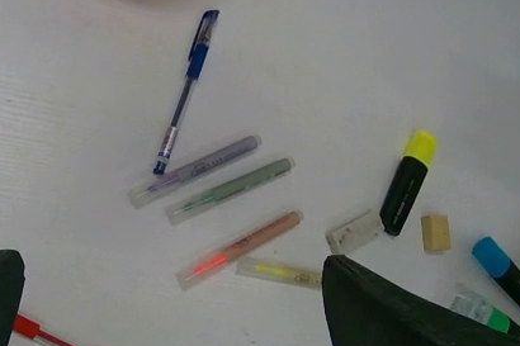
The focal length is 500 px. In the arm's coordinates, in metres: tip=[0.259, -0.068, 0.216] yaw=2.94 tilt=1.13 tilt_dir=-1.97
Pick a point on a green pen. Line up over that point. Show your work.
Green pen: pixel (213, 197)
Spot straight below the gripper: (61, 286)
Error right in the image ≈ 0.108 m
Error up in the image ≈ 0.069 m
Image right, in the arm's axes = (cos(yaw), sin(yaw)) = (cos(2.94), sin(2.94)) = (-0.980, 0.200)
Image up, in the arm's axes = (-sin(yaw), cos(yaw)) = (-0.200, -0.980)
Move = error right · image right + error up · image up = 0.108 · (-0.980, 0.200) + 0.069 · (-0.200, -0.980) = (-0.120, -0.046) m
New position = tip + move = (0.259, -0.068) + (-0.120, -0.046) = (0.139, -0.114) m
Distance to move = √((-0.120)² + (-0.046)²) = 0.129 m
Already lined up (within 0.02 m)? 0.129 ≥ 0.02, so no
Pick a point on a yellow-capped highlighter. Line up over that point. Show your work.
Yellow-capped highlighter: pixel (422, 147)
Spot straight below the gripper: (61, 286)
Error right in the image ≈ 0.319 m
Error up in the image ≈ 0.135 m
Image right, in the arm's axes = (cos(yaw), sin(yaw)) = (cos(2.94), sin(2.94)) = (-0.980, 0.200)
Image up, in the arm's axes = (-sin(yaw), cos(yaw)) = (-0.200, -0.980)
Move = error right · image right + error up · image up = 0.319 · (-0.980, 0.200) + 0.135 · (-0.200, -0.980) = (-0.340, -0.068) m
New position = tip + move = (0.259, -0.068) + (-0.340, -0.068) = (-0.081, -0.136) m
Distance to move = √((-0.340)² + (-0.068)²) = 0.347 m
Already lined up (within 0.02 m)? 0.347 ≥ 0.02, so no
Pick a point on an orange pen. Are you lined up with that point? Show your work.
Orange pen: pixel (275, 228)
Spot straight below the gripper: (61, 286)
Error right in the image ≈ 0.163 m
Error up in the image ≈ 0.049 m
Image right, in the arm's axes = (cos(yaw), sin(yaw)) = (cos(2.94), sin(2.94)) = (-0.980, 0.200)
Image up, in the arm's axes = (-sin(yaw), cos(yaw)) = (-0.200, -0.980)
Move = error right · image right + error up · image up = 0.163 · (-0.980, 0.200) + 0.049 · (-0.200, -0.980) = (-0.170, -0.015) m
New position = tip + move = (0.259, -0.068) + (-0.170, -0.015) = (0.089, -0.083) m
Distance to move = √((-0.170)² + (-0.015)²) = 0.171 m
Lined up (within 0.02 m)? 0.171 ≥ 0.02, so no
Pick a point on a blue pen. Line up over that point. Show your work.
Blue pen: pixel (199, 48)
Spot straight below the gripper: (61, 286)
Error right in the image ≈ 0.095 m
Error up in the image ≈ 0.188 m
Image right, in the arm's axes = (cos(yaw), sin(yaw)) = (cos(2.94), sin(2.94)) = (-0.980, 0.200)
Image up, in the arm's axes = (-sin(yaw), cos(yaw)) = (-0.200, -0.980)
Move = error right · image right + error up · image up = 0.095 · (-0.980, 0.200) + 0.188 · (-0.200, -0.980) = (-0.131, -0.165) m
New position = tip + move = (0.259, -0.068) + (-0.131, -0.165) = (0.128, -0.233) m
Distance to move = √((-0.131)² + (-0.165)²) = 0.211 m
Already lined up (within 0.02 m)? 0.211 ≥ 0.02, so no
